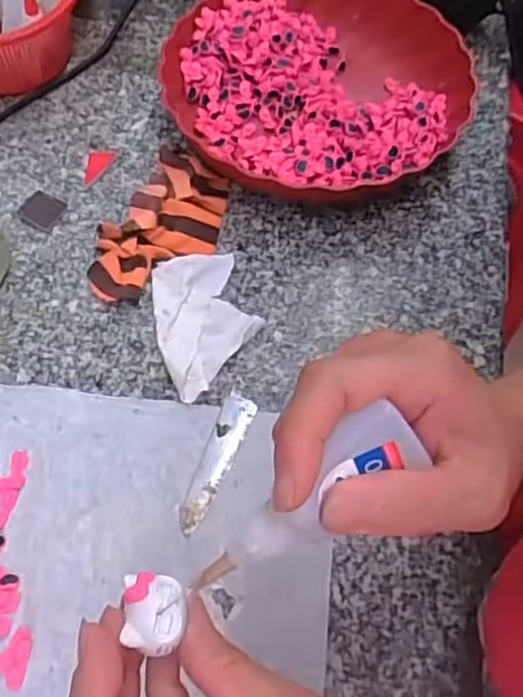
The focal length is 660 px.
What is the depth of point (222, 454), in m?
0.41
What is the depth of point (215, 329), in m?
0.45
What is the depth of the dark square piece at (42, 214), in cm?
50.9
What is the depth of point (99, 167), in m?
0.53
